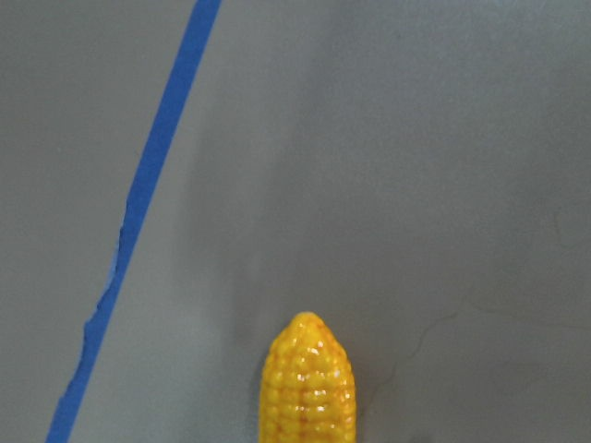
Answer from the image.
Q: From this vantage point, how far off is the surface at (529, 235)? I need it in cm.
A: 16.4 centimeters.
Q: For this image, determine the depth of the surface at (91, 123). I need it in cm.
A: 17.7 centimeters.
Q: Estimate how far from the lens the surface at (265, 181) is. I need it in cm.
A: 17.2 centimeters.
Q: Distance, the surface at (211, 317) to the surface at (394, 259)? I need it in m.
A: 0.080 meters.
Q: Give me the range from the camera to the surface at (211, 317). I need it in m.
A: 0.180 meters.
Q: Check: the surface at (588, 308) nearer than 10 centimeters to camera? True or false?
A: False.
